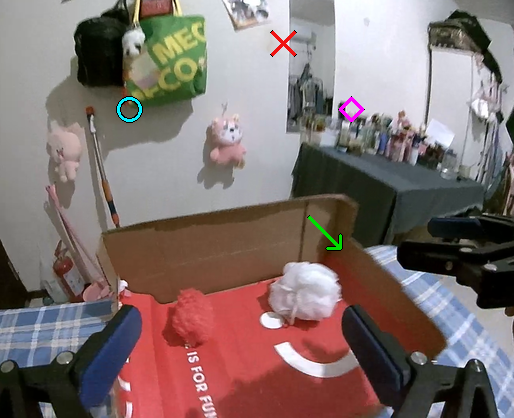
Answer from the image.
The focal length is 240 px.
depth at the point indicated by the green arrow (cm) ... 39.2
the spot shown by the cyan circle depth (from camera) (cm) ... 91.9
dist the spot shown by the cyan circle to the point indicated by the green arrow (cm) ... 101.9
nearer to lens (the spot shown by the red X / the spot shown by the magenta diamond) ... spot shown by the red X
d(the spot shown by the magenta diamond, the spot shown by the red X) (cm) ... 57.6
